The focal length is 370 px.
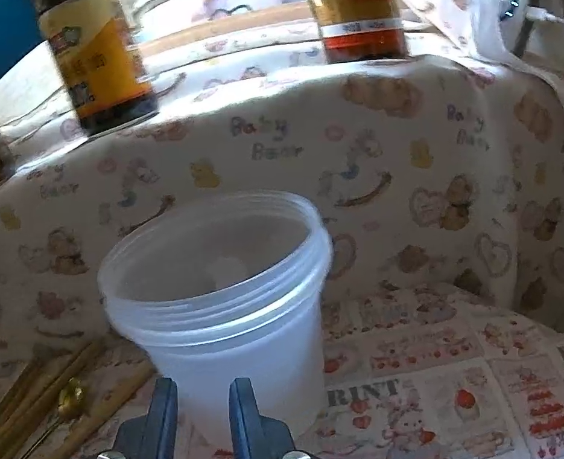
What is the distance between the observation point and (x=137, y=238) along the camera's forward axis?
16.8 cm

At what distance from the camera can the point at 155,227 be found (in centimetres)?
17.6

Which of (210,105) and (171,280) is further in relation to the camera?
(210,105)

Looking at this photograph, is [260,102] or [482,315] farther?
[482,315]

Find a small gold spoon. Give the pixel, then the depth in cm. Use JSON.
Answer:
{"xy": [72, 399], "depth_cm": 19.8}

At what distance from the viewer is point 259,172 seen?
0.209 meters

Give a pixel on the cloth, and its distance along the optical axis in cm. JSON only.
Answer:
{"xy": [474, 429], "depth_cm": 15.0}

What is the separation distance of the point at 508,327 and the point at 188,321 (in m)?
0.214

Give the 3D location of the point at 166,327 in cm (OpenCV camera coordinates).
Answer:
(-3.8, 3.2, 11.5)

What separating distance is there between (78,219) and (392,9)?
252 millimetres

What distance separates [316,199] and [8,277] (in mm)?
222

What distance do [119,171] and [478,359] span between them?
239 millimetres

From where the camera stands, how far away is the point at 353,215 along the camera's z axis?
0.750 feet

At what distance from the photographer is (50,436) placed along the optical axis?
0.178m

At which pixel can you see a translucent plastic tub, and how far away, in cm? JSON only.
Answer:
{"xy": [220, 303], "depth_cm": 11.4}

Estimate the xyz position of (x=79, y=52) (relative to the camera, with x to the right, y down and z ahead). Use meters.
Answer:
(-0.120, -0.121, 0.194)

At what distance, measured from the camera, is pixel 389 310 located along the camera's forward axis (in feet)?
0.803

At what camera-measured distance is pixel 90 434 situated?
0.588ft

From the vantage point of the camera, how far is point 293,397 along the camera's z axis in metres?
0.153

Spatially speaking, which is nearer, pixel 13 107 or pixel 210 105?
pixel 210 105
